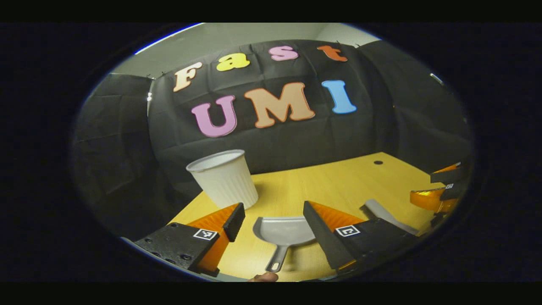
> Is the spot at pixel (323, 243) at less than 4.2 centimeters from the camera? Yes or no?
no
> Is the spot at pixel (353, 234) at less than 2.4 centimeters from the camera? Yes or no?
no
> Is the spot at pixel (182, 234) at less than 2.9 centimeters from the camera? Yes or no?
no
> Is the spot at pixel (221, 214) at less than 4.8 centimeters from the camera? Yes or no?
no
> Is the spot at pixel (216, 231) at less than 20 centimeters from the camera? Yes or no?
yes
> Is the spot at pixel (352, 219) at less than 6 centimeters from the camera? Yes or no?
no
